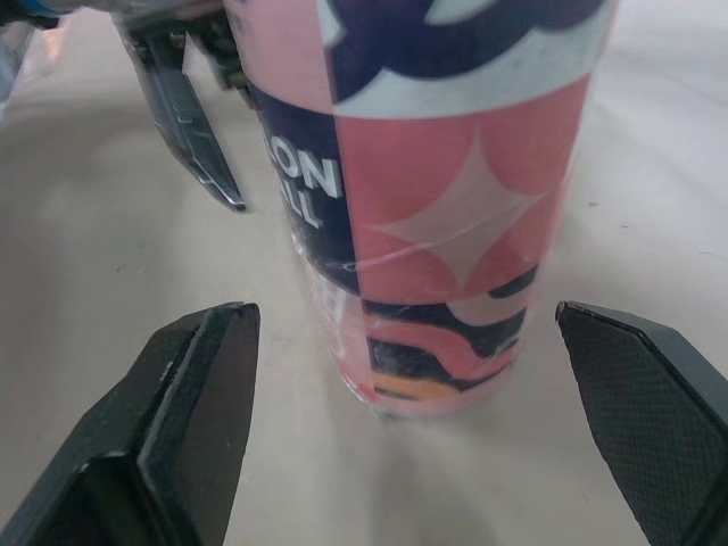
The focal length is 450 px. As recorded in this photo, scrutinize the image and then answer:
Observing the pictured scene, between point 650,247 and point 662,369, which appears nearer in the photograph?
point 662,369

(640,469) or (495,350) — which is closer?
(640,469)

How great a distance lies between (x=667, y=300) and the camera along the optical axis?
0.14 meters

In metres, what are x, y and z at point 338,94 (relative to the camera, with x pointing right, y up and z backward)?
(-0.004, 0.024, -0.060)

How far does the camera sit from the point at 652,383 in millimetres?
70

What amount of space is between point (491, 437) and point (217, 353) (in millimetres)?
77

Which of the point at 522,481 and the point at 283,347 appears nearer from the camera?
the point at 522,481

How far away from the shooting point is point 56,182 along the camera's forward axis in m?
0.21

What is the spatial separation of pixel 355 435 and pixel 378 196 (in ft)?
0.24

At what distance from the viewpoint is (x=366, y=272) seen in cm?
8.4

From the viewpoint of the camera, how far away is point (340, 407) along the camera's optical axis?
12.4 cm

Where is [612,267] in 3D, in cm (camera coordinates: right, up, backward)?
(8.4, 0.2, -15.2)

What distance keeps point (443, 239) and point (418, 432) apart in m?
0.06

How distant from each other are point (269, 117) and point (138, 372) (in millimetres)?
44

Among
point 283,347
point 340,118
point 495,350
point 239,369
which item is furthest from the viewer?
point 283,347

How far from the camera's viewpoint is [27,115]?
10.38 inches

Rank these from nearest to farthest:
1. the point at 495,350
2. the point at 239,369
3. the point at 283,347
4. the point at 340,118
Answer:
the point at 340,118 < the point at 239,369 < the point at 495,350 < the point at 283,347

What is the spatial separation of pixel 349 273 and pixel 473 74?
0.138 feet

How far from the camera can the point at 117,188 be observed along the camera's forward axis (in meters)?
0.20

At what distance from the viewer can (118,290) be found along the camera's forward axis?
0.525 feet

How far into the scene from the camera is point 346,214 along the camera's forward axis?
0.246 ft

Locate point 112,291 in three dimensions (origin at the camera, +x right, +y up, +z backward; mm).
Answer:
(-91, -6, -160)
